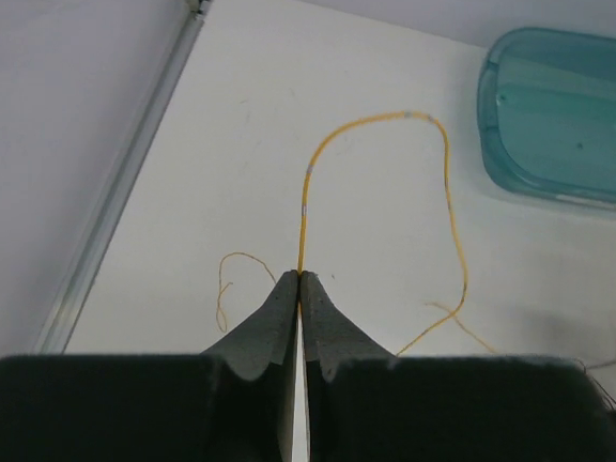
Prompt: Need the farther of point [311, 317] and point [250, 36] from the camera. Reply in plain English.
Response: Point [250, 36], I'd say.

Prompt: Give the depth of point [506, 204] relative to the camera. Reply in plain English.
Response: Approximately 60.9 centimeters.

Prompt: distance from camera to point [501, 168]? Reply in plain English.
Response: It's about 55.3 centimeters away.

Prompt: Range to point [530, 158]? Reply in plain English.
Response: Looks like 63.1 centimeters.

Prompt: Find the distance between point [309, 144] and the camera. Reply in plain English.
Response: Its depth is about 61.9 centimeters.

